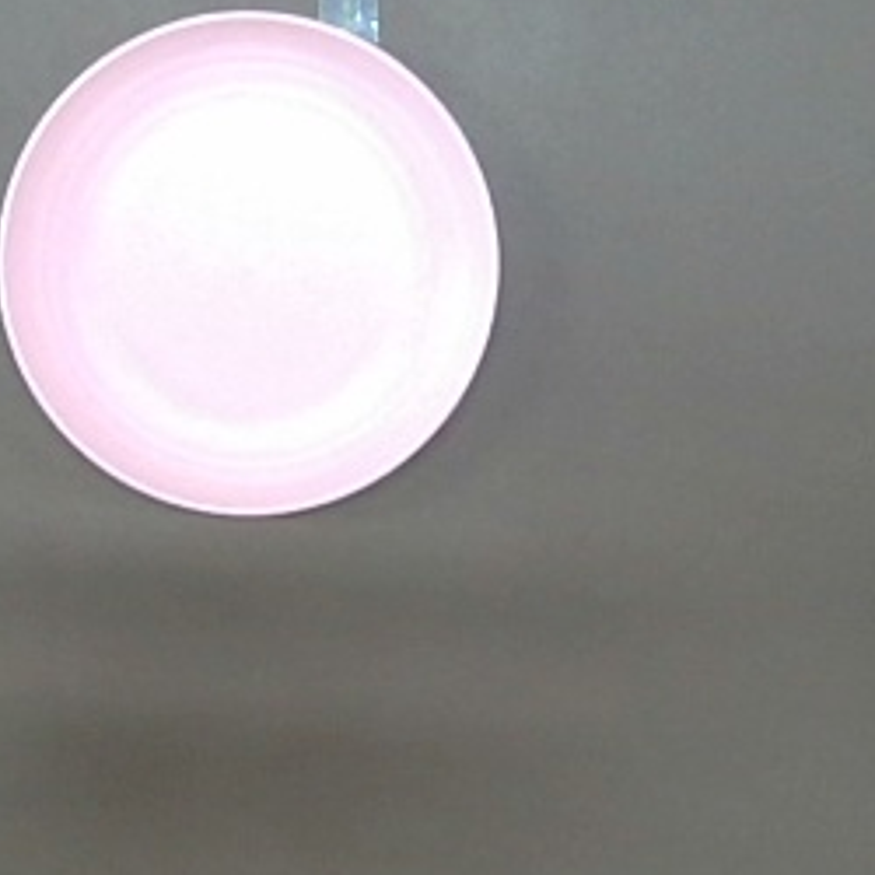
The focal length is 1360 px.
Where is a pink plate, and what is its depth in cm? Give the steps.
Position in the image: (246, 215)
Edge pixels: (246, 12), (246, 512)
Size in the image = 512 - 12 = 500 px
Real size ~ 19.9 cm
Depth = focal length * real size / size in the image = 1360 * 19.9 / 500 = 54.1 cm
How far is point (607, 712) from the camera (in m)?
0.583
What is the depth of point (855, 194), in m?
0.553
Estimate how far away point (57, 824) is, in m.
0.594
